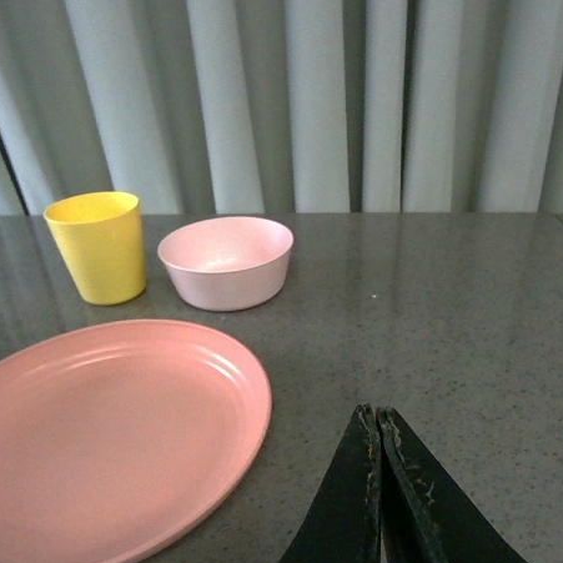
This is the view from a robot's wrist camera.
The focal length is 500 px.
To hold on to the yellow cup for as long as possible while panning, which way should the camera go, left or right?
left
Which side of the yellow cup would you tap to send it toward the middle of the picture, right or left?
left
